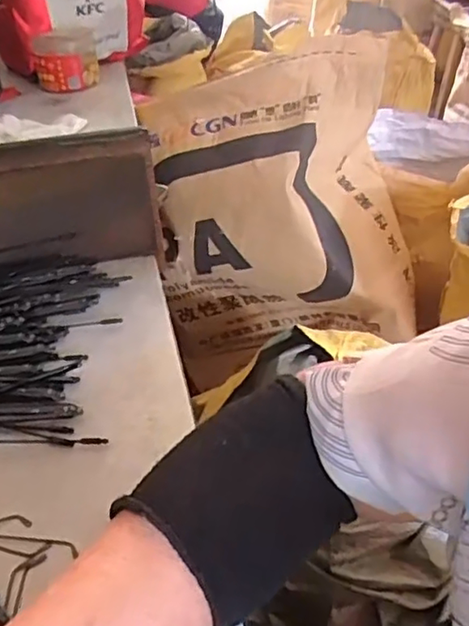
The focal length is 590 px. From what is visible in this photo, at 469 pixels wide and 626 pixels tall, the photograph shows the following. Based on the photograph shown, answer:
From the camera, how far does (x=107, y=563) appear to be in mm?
252

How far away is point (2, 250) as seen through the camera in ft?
1.689

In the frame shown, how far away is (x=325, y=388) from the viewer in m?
0.304

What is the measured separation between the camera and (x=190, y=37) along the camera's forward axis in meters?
1.372

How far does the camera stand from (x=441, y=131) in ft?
3.877

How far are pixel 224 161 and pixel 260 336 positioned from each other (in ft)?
1.068

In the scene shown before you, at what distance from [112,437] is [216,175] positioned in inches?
20.72

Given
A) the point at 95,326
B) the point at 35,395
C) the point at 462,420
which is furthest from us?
the point at 95,326

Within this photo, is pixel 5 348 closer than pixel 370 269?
Yes

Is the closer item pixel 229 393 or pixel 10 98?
pixel 229 393

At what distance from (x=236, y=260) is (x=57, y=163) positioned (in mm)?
426

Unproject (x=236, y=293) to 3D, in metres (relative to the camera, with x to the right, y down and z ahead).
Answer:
(0.002, -0.034, 0.954)

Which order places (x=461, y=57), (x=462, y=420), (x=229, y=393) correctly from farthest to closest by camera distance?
(x=461, y=57) > (x=229, y=393) > (x=462, y=420)

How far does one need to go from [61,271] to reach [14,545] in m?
0.237

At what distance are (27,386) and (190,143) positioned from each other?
1.812ft

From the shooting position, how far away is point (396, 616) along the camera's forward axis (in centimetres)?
61.6

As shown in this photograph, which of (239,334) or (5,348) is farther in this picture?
(239,334)

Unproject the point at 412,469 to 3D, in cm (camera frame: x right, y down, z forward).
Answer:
(7.5, 6.5, 25.9)

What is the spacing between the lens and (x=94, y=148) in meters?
0.489

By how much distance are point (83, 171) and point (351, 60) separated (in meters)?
0.507

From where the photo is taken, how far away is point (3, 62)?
0.977 metres

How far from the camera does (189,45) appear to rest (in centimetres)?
139.0

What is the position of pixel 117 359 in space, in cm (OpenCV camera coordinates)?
(-8.6, 3.3, 43.9)
